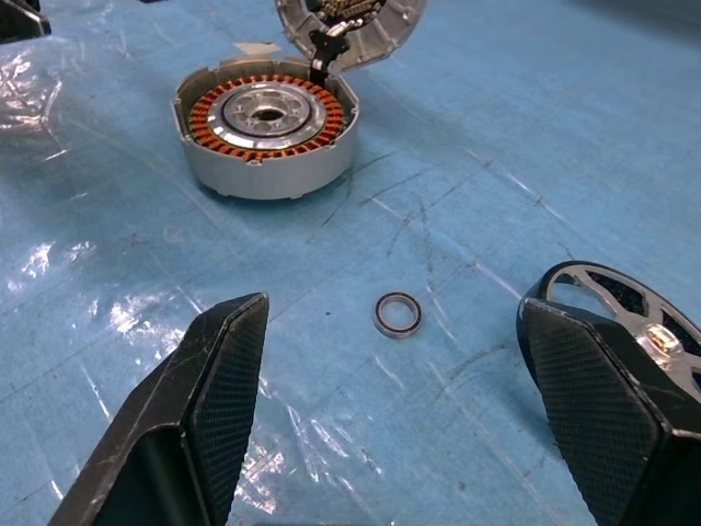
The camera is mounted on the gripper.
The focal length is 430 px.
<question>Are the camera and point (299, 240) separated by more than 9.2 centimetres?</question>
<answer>Yes.</answer>
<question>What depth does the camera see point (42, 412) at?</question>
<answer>I'd estimate 15.6 centimetres.</answer>
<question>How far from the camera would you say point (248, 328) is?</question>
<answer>Point (248, 328) sits about 8.9 centimetres away.</answer>
